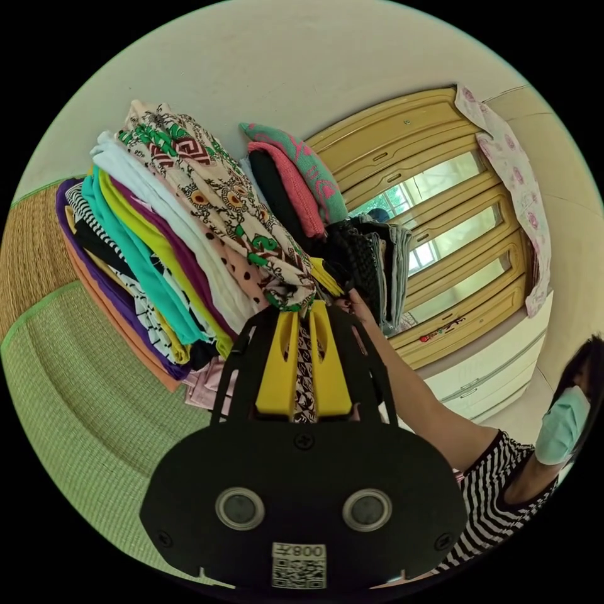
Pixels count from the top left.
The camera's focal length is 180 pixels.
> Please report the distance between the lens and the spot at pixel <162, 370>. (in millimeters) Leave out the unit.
343
